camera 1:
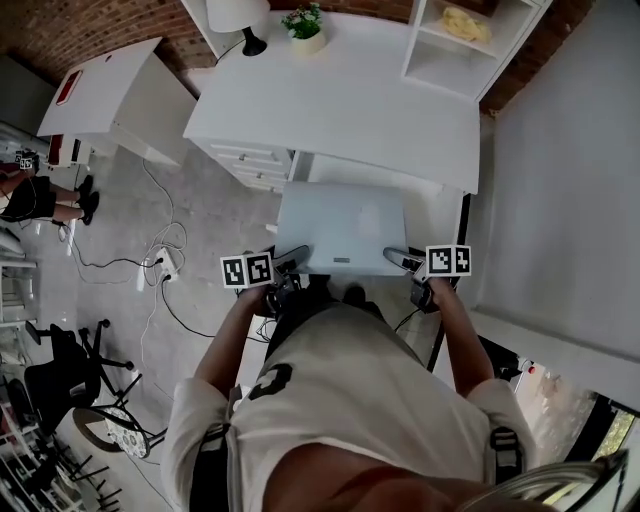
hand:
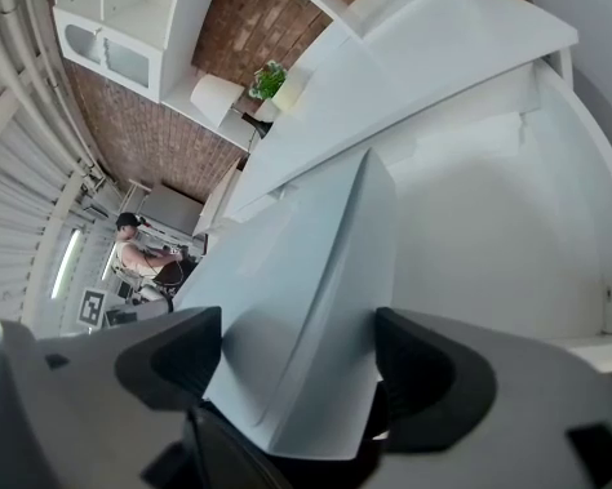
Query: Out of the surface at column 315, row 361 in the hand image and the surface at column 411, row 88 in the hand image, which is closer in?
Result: surface at column 315, row 361 in the hand image
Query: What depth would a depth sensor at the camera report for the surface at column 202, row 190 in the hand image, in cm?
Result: 224.8
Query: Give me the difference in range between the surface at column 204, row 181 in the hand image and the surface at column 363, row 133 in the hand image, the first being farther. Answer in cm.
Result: 174.0
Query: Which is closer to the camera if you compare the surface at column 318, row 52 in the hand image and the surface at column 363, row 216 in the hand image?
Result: surface at column 363, row 216 in the hand image
